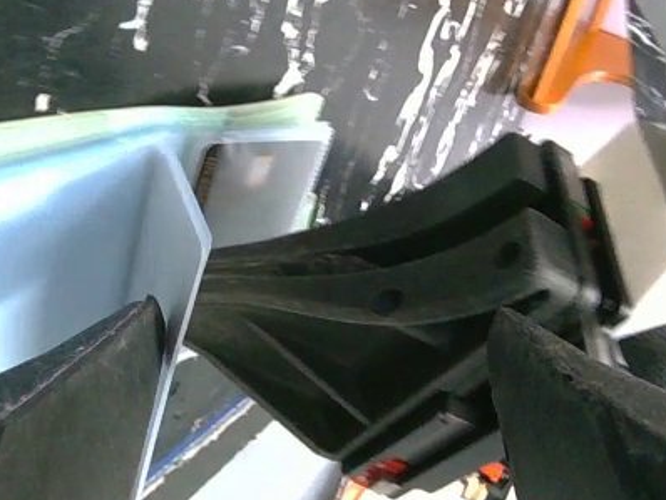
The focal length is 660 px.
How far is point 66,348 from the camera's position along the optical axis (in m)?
0.109

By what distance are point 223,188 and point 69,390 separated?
11.3 centimetres

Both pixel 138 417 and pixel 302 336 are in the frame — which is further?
pixel 302 336

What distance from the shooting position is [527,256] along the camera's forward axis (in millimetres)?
145

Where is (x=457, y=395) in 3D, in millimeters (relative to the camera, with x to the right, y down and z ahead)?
(32, 38, 172)

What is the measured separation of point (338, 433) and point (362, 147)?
163mm

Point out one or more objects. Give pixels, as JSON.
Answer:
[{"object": "clear sleeve", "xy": [174, 305]}]

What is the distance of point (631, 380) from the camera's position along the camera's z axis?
97mm

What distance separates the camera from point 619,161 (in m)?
0.175

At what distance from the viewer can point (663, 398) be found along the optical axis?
0.090 meters

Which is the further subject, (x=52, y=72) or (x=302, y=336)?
(x=302, y=336)

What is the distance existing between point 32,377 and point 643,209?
13.8cm

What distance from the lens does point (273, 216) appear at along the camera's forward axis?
0.753ft

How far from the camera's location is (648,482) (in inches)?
2.85

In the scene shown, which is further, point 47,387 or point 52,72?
point 52,72

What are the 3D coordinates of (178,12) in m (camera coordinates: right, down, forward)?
(-0.039, -0.060, 0.163)

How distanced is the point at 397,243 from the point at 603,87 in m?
0.598

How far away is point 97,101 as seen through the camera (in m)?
0.154
